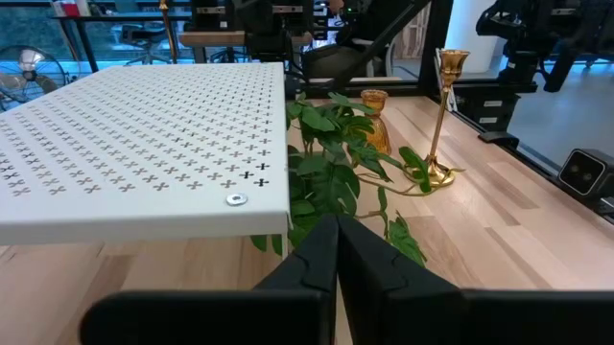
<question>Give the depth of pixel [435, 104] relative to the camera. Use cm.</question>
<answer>74.0cm.</answer>
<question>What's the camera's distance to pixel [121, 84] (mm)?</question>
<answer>328mm.</answer>
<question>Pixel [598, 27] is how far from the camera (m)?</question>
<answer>0.630m.</answer>
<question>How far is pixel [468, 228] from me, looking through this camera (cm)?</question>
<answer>35.0cm.</answer>
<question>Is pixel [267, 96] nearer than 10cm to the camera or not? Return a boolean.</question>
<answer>False</answer>
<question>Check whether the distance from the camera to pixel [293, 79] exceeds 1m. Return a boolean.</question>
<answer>False</answer>
